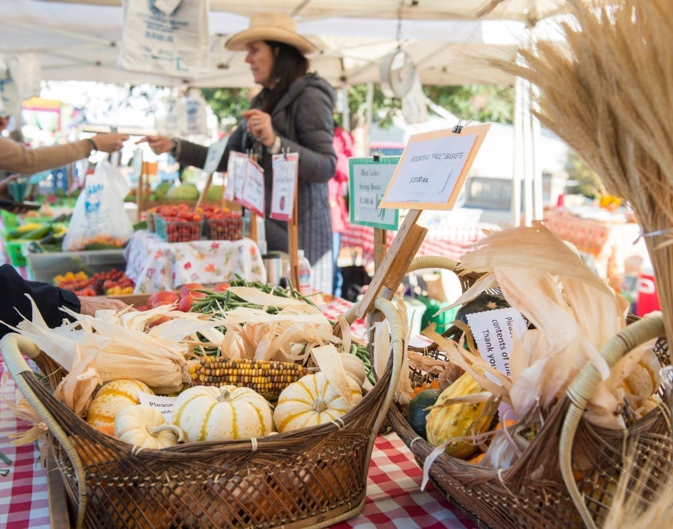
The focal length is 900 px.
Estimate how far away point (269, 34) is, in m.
3.20
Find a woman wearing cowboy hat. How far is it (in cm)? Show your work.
Position in the image: (282, 128)
Edges: (259, 15), (316, 289)
Size in pixels = sqrt((316 - 259)^2 + (289 - 15)^2) = 280 px
Physical size: about 100.9 cm
Distance = focal length * physical size / size in pixels = 900 * 100.9 / 280 = 324.3 cm
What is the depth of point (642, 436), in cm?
117.9
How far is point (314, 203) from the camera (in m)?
3.31
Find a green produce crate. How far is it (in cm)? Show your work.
Position in the image: (72, 263)
Edges: (27, 266), (124, 259)
Size in pixels = sqrt((124 - 27)^2 + (266 - 259)^2) = 97 px
Physical size: about 36.8 cm
Distance = focal length * physical size / size in pixels = 900 * 36.8 / 97 = 341.4 cm
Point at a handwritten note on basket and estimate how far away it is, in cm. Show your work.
Position in the image: (434, 169)
Edges: (382, 206), (489, 124)
Size in pixels = sqrt((489 - 382)^2 + (206 - 124)^2) = 135 px
Physical size: about 21.7 cm
Distance = focal length * physical size / size in pixels = 900 * 21.7 / 135 = 144.7 cm
